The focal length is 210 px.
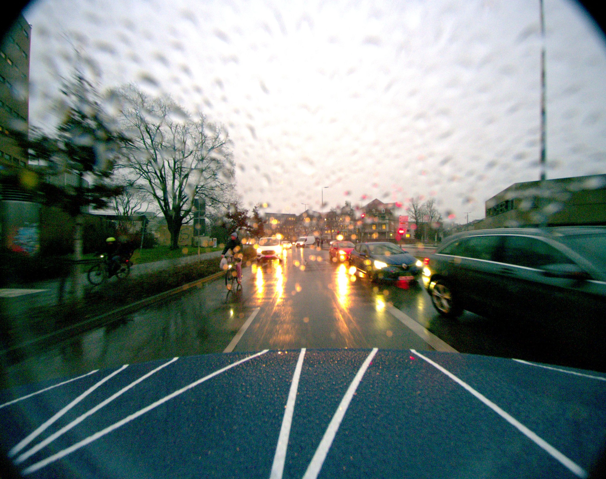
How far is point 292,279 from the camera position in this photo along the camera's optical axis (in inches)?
376

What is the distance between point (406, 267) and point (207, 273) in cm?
859

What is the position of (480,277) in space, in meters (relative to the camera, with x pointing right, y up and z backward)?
(2.74, -0.56, -3.31)

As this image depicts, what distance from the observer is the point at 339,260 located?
1485 centimetres

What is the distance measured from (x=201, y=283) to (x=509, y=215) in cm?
3411

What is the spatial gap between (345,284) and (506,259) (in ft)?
17.7

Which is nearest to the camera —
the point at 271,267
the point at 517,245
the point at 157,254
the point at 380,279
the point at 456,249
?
the point at 517,245

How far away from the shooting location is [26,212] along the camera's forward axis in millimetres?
8350

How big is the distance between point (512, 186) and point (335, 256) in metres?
24.9

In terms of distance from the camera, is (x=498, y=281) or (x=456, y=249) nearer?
(x=498, y=281)

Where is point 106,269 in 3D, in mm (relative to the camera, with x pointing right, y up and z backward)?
(-7325, -1011, -7876)

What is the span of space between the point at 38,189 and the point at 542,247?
8715 millimetres

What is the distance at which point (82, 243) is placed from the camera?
81.1 ft

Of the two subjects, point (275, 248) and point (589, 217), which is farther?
point (589, 217)

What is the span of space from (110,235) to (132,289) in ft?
88.0

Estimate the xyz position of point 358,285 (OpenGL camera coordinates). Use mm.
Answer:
(2027, -1614, -7950)

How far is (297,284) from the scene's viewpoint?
8240 mm

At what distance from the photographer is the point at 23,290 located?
23.5 feet

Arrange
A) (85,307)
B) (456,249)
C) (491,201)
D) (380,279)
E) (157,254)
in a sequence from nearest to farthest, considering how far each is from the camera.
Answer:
(456,249), (85,307), (380,279), (157,254), (491,201)

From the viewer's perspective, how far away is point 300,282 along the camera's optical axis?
8.88 metres

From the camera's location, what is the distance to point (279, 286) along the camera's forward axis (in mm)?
8075

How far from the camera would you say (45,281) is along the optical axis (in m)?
8.45
